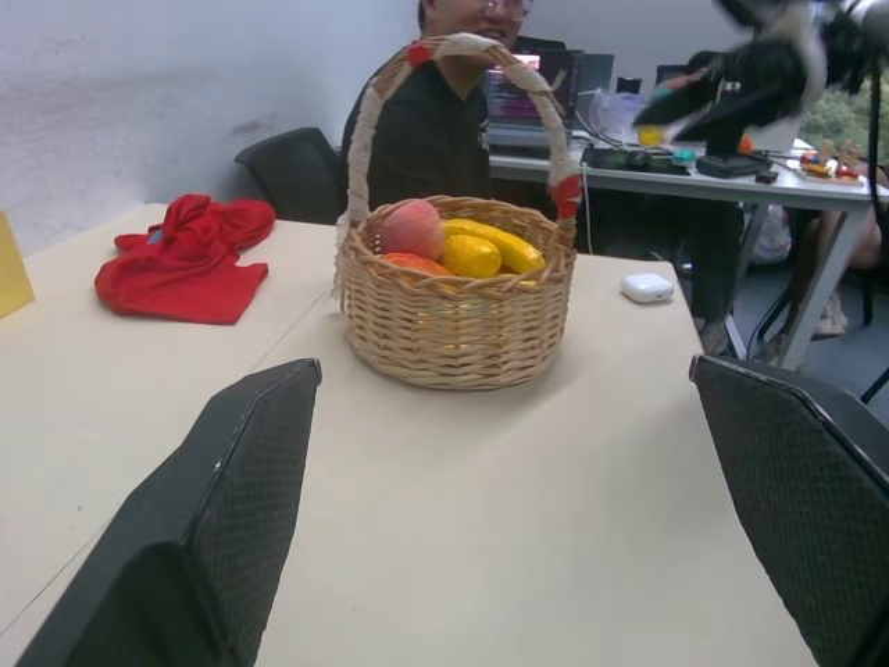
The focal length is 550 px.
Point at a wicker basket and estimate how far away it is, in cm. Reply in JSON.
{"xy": [464, 334], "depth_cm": 41.3}
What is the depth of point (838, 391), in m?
0.075
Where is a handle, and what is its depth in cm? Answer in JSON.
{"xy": [421, 52], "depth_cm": 38.7}
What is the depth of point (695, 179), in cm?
116.9
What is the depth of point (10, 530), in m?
0.321
